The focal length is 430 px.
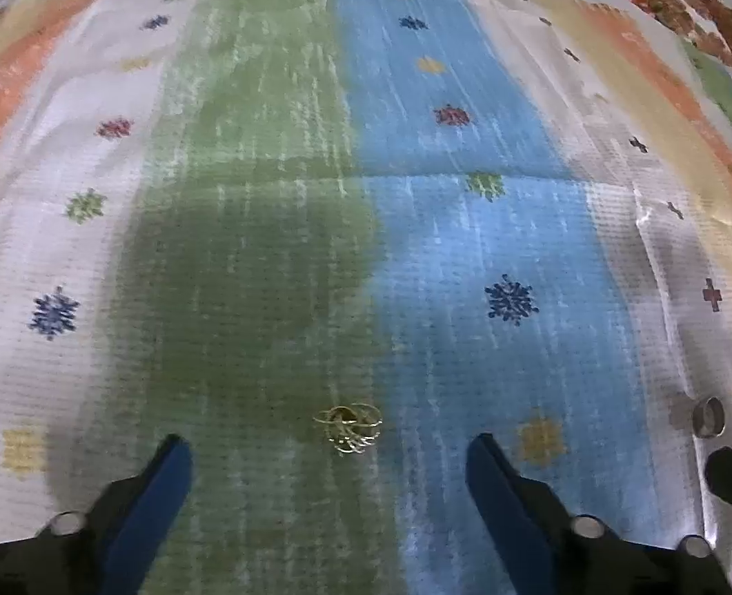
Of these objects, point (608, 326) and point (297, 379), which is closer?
point (297, 379)

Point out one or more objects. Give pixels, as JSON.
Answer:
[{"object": "small gold wire ornament", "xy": [347, 424]}, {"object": "silver ring", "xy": [708, 415]}]

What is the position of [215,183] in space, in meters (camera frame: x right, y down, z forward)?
(-0.065, -0.052, 0.175)

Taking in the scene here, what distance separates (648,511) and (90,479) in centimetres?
21.2

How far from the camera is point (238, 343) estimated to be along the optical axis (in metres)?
0.143

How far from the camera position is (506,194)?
0.191 meters

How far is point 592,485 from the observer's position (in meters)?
0.134

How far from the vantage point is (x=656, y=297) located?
177mm

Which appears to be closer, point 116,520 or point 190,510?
point 116,520

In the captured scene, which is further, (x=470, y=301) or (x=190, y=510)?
(x=470, y=301)

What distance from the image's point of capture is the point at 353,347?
0.148 meters

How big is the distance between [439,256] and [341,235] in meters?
0.041

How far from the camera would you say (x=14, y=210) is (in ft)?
0.498

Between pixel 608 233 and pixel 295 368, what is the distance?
6.54 inches

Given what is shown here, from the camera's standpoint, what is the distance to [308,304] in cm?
15.4

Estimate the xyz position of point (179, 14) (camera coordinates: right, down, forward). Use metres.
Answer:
(-0.132, -0.216, 0.244)

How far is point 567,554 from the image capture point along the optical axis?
0.210 feet

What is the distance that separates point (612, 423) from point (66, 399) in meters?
0.208
